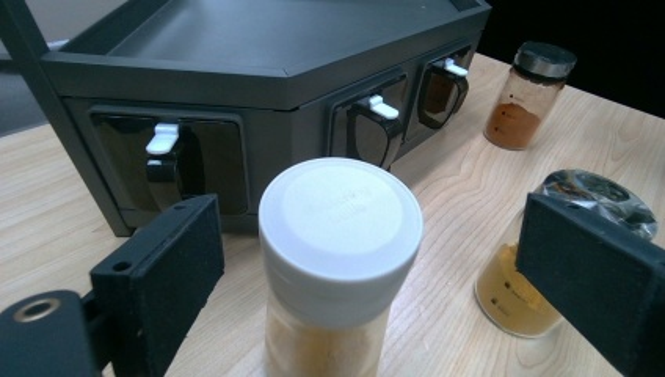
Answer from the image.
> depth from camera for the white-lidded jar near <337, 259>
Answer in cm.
The white-lidded jar near <337, 259> is at a depth of 10.4 centimetres.
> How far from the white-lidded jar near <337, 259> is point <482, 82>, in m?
Point <482, 82> and the white-lidded jar near <337, 259> sit about 0.534 metres from each other.
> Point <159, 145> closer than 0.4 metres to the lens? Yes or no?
Yes
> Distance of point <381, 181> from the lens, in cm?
Relative to the camera, point <381, 181> sits at a depth of 13.3 centimetres.
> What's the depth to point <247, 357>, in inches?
In this image, the depth of point <247, 357> is roughly 8.3 inches.
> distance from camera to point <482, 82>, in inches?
The z-distance from the camera to point <482, 82> is 21.3 inches.
